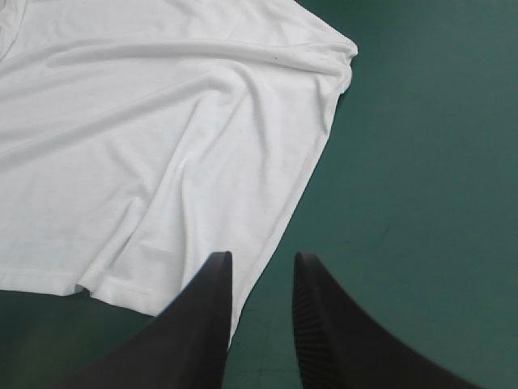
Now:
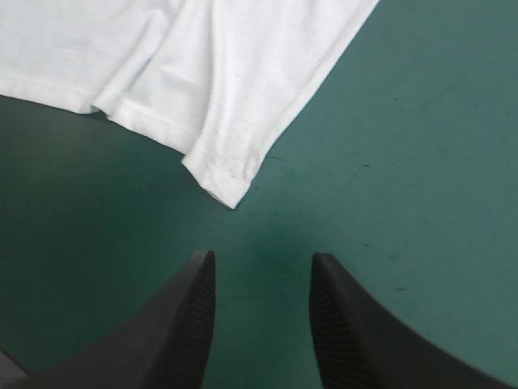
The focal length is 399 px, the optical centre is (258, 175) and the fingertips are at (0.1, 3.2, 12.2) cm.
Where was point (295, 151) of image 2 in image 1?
[269, 301]
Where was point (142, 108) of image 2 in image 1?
[123, 281]
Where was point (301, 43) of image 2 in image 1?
[259, 206]
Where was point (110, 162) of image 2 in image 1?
[92, 339]
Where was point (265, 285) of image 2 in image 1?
out of view
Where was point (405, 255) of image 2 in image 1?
out of view
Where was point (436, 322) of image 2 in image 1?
out of view
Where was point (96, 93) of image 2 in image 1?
[80, 274]
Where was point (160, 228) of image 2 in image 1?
out of view
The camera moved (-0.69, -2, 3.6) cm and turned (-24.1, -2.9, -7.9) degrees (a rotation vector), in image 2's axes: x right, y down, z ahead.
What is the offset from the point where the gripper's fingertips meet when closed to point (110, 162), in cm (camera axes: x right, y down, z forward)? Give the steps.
Match in image 1: (92, 339)
Lens distortion: small, but the point shifts too little to triangulate reliably
Depth ≈ 31.4 cm
Right of the camera = (x - centre x) · depth / focal length = (110 - 258) · 31.4 / 399 = -11.6 cm
Down from the camera = (y - centre y) · depth / focal length = (162 - 175) · 31.4 / 399 = -1.0 cm
Offset = (right, down, depth) - fingertips = (-11.6, -1.0, 31.4) - (0.1, 3.2, 12.2) = (-11.7, -4.2, 19.2) cm
Between the fingers? no
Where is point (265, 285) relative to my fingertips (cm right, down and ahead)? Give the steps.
Match in image 1: out of view, so can't triangulate
Depth ≈ 29.1 cm
Right of the camera = (x - centre x) · depth / focal length = (265 - 258) · 29.1 / 399 = 0.5 cm
Down from the camera = (y - centre y) · depth / focal length = (285 - 175) · 29.1 / 399 = 8.0 cm
Offset = (right, down, depth) - fingertips = (0.5, 8.0, 29.1) - (0.1, 3.2, 12.2) = (0.4, 4.8, 16.9) cm
Between the fingers? no
